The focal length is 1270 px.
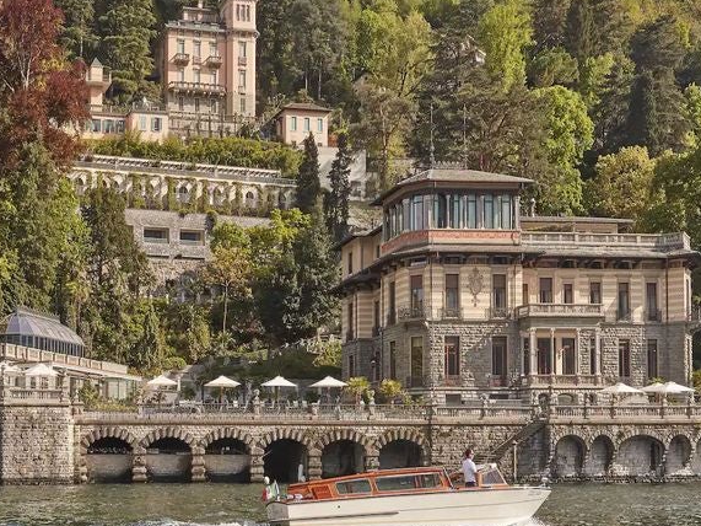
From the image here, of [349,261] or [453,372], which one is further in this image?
[349,261]

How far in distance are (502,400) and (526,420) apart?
18.4 ft

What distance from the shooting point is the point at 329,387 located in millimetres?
69729

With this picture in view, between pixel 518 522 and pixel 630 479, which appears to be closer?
pixel 518 522

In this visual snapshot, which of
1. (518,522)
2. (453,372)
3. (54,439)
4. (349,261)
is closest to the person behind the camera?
(518,522)

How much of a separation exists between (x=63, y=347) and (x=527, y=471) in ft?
88.3

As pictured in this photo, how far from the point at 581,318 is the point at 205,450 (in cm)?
2044

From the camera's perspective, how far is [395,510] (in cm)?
3846

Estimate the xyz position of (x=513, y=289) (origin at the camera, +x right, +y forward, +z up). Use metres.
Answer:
(8.58, 66.64, -1.39)

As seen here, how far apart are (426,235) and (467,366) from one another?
23.5 ft

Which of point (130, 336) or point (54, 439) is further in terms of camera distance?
point (130, 336)

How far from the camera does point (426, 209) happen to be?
6659 cm

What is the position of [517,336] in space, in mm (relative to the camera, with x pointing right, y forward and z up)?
(8737, 66335, -3821)

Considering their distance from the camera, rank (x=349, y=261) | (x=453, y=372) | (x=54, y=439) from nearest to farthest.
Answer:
(x=54, y=439)
(x=453, y=372)
(x=349, y=261)

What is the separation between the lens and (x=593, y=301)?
224 feet

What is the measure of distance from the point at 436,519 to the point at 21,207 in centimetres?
4388

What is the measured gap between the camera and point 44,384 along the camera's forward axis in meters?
56.7

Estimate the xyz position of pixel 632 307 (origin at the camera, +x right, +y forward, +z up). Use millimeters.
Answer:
(15283, 68421, -2422)

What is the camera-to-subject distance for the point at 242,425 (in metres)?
57.5

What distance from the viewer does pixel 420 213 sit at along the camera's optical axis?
6697cm

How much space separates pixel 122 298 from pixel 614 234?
31030 millimetres

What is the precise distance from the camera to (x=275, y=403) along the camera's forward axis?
60599mm

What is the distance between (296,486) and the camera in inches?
1511
